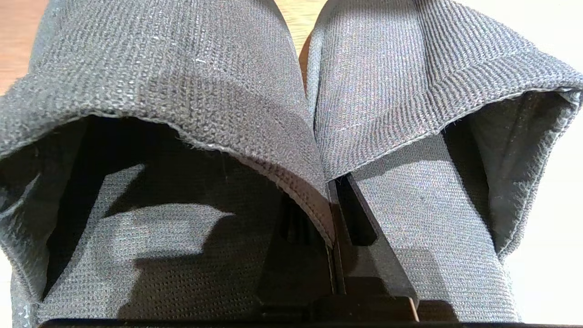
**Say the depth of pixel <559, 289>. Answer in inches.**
7.0 inches

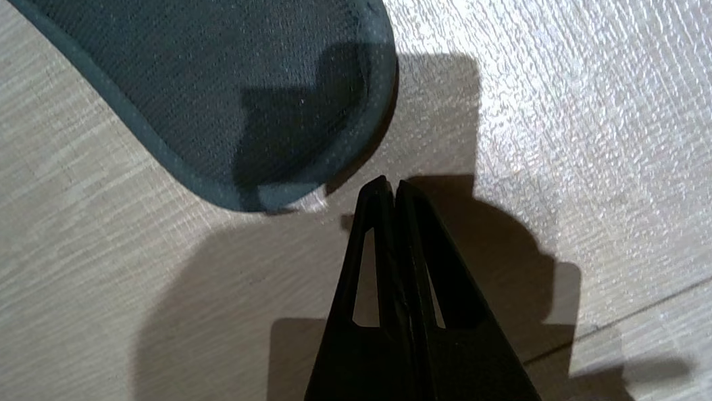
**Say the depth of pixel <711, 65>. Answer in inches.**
4.2 inches

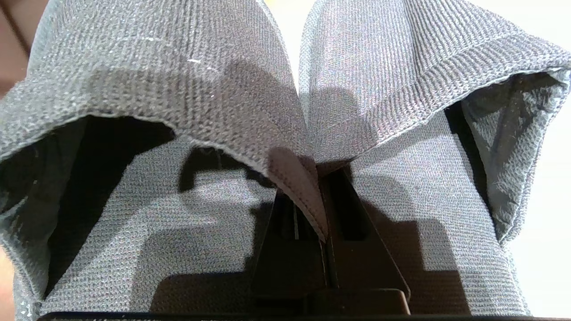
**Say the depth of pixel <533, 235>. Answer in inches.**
15.1 inches

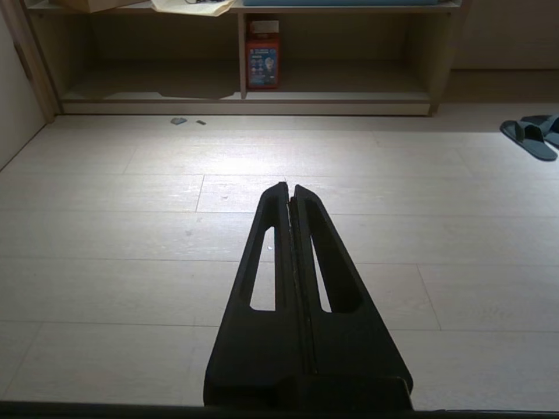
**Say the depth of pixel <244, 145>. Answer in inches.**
56.9 inches

